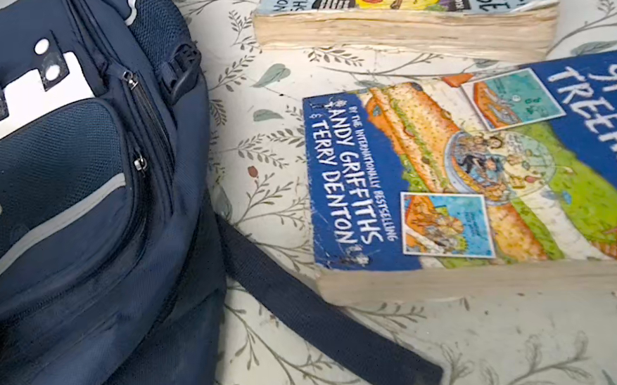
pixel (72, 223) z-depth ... 25.5 centimeters
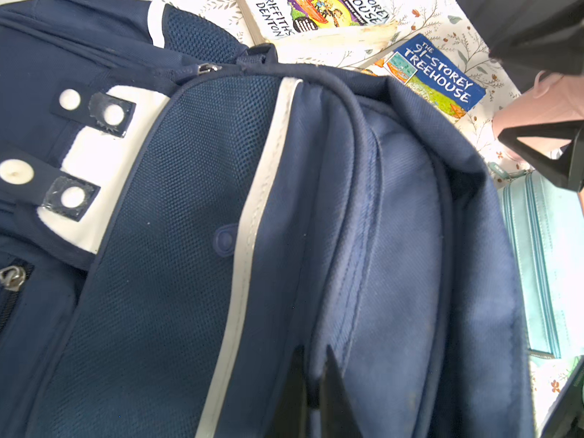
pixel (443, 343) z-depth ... 8.8 centimeters
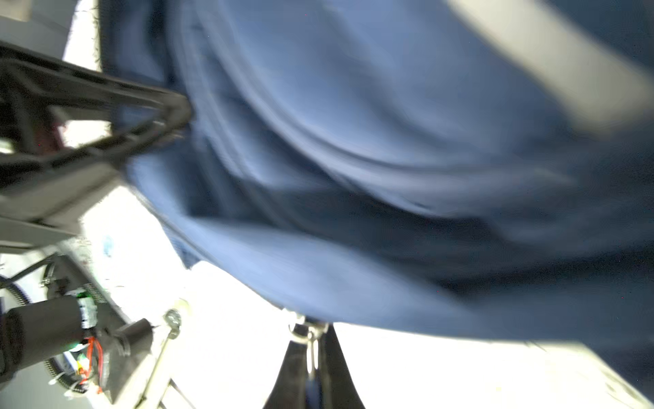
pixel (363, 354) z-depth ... 17.0 centimeters
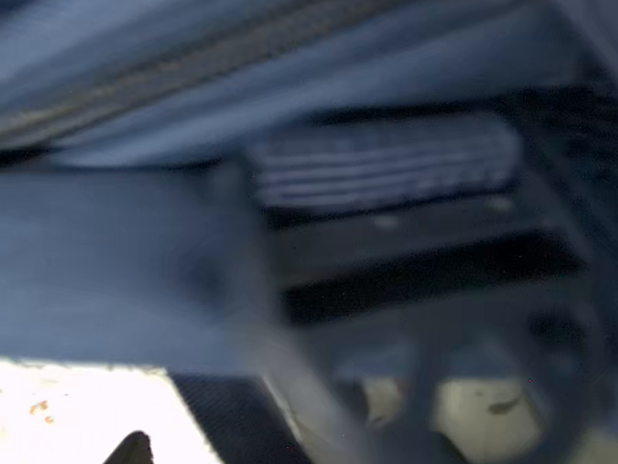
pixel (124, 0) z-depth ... 5.5 centimeters
